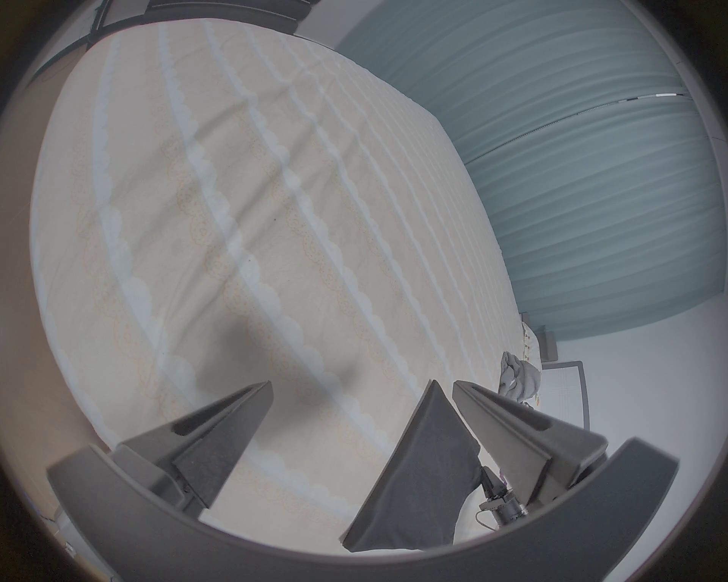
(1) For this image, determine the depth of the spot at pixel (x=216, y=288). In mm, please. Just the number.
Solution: 111
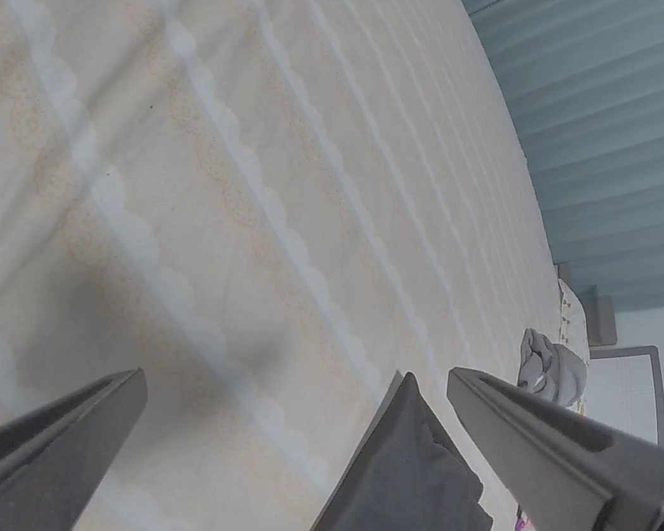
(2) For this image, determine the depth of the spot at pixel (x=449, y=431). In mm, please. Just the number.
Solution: 341
